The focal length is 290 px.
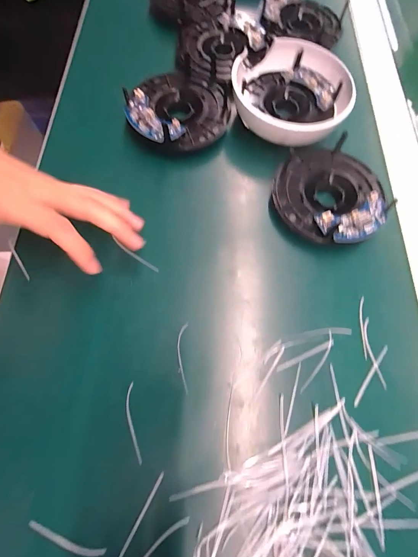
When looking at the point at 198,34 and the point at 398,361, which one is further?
the point at 198,34

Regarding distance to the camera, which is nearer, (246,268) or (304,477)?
(304,477)

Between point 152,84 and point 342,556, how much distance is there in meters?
0.421

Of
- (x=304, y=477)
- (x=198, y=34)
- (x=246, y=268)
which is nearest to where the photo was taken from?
(x=304, y=477)

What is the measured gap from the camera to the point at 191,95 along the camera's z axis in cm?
29.6

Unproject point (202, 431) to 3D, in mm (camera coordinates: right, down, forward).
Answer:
(-4, 108, 208)

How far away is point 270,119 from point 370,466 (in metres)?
0.281

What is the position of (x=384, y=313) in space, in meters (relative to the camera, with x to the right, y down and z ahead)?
(0.145, 0.028, 0.234)

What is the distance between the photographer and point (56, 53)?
2.552 feet

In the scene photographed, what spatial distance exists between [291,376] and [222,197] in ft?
0.545

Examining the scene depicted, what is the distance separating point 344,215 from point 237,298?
114 millimetres

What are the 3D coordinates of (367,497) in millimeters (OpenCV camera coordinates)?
(107, 147, 193)

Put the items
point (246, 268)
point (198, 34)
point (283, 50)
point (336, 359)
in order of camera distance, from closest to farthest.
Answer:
point (336, 359)
point (246, 268)
point (283, 50)
point (198, 34)

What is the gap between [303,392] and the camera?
0.704 ft

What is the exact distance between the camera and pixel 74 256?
0.203 m

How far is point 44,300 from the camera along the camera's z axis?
10.61 inches

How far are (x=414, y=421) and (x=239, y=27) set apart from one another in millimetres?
428

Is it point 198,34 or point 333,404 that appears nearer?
point 333,404

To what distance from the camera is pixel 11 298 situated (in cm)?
26.8

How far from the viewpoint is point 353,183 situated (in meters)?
0.261

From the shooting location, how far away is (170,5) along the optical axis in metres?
0.348

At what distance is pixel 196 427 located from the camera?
8.22 inches

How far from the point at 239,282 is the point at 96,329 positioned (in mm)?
133
